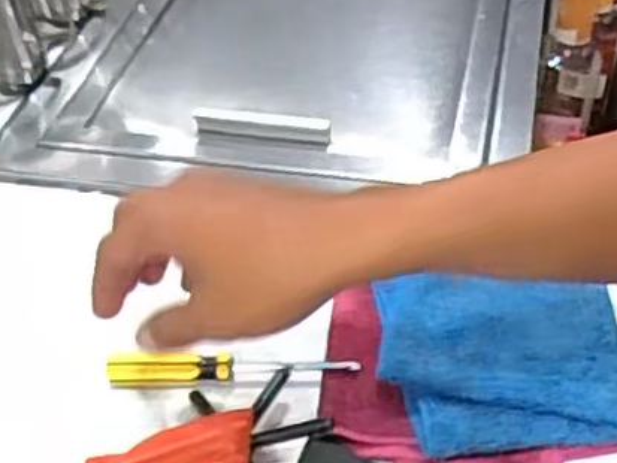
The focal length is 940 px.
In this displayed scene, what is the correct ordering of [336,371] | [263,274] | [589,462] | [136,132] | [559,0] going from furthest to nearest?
[559,0], [136,132], [336,371], [589,462], [263,274]

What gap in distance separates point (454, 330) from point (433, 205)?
0.541ft

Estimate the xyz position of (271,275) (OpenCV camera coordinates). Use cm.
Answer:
(-1.6, 1.9, 39.9)

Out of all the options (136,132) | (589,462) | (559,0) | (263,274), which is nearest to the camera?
(263,274)

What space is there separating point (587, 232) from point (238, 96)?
1.254ft

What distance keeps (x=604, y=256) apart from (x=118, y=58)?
552mm

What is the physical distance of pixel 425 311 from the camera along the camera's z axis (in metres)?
0.550

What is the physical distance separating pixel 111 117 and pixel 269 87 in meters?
0.123

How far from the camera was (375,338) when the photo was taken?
1.797 feet

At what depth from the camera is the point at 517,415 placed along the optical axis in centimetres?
49.8

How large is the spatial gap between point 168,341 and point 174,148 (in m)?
0.277

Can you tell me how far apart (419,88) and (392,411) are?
1.031ft

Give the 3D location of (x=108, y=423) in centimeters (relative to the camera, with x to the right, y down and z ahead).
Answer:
(-11.4, 11.0, 53.9)

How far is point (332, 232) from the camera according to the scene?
398 millimetres

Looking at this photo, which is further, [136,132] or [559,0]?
[559,0]

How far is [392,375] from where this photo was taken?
1.681ft

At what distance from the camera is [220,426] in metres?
0.491

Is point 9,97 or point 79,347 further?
point 9,97

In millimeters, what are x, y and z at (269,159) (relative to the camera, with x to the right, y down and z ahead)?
(-28, -53, 690)

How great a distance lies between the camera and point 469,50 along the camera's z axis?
0.784 m

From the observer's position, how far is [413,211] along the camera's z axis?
39.6 cm

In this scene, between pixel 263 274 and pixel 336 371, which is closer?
pixel 263 274

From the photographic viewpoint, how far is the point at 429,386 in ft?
1.669
